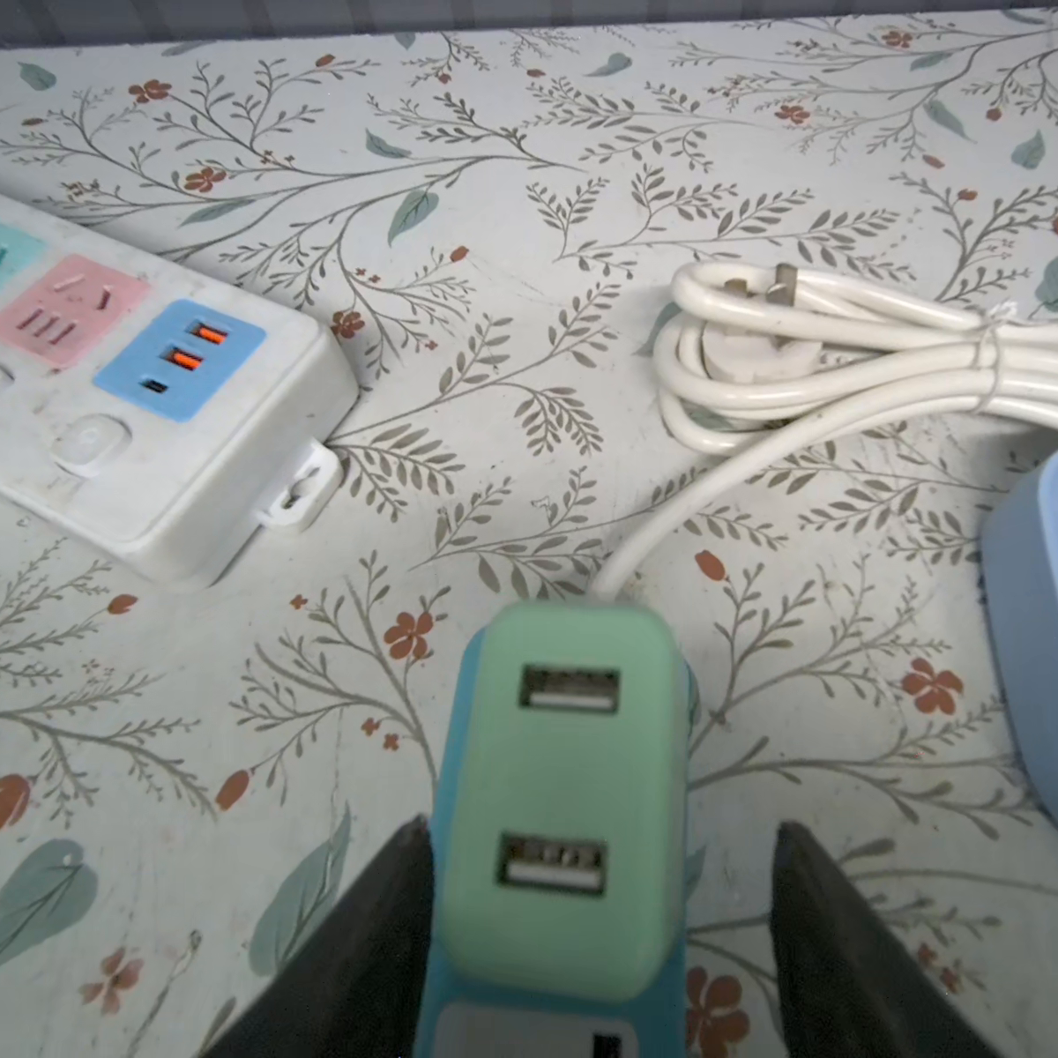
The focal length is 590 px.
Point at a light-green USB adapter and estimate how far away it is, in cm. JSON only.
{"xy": [562, 883], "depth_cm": 6.5}
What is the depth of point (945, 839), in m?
0.139
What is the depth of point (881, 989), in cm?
6.5
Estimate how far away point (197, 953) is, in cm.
12.7
